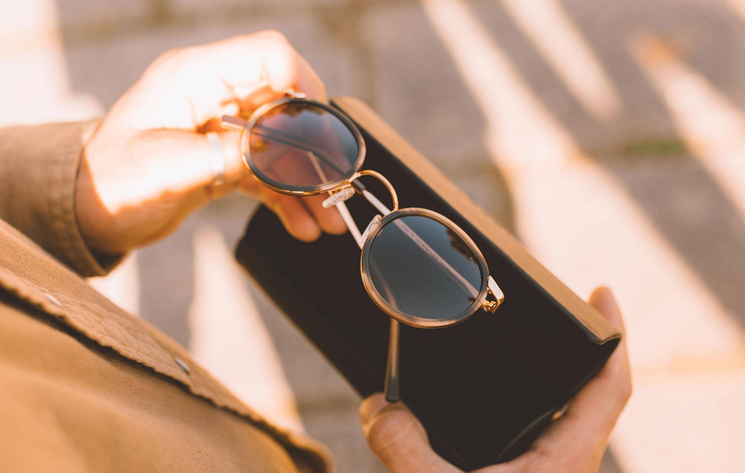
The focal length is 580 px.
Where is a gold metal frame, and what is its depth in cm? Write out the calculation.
Position in the image: (371, 229)
Edge pixels: (264, 104), (449, 323)
Apparent size = sqrt((449 - 264)^2 + (323 - 104)^2) = 287 px
True size ≈ 11.3 cm
Depth = focal length * true size / apparent size = 580 * 11.3 / 287 = 22.8 cm
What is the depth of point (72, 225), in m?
0.237
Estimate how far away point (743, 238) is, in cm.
36.7
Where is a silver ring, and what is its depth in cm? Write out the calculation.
Position in the image: (216, 158)
Edge pixels: (212, 131), (220, 184)
Apparent size = sqrt((220 - 212)^2 + (184 - 131)^2) = 54 px
True size ≈ 2.3 cm
Depth = focal length * true size / apparent size = 580 * 2.3 / 54 = 24.7 cm
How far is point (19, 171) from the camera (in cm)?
23.8
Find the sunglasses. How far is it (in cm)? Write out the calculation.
Position in the image: (391, 241)
Edge pixels: (264, 105), (463, 320)
Apparent size = sqrt((463 - 264)^2 + (320 - 105)^2) = 293 px
True size ≈ 11.5 cm
Depth = focal length * true size / apparent size = 580 * 11.5 / 293 = 22.8 cm
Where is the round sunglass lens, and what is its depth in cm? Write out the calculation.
Position in the image: (424, 268)
Edge pixels: (375, 238), (475, 299)
Apparent size = sqrt((475 - 375)^2 + (299 - 238)^2) = 117 px
True size ≈ 4.5 cm
Depth = focal length * true size / apparent size = 580 * 4.5 / 117 = 22.3 cm
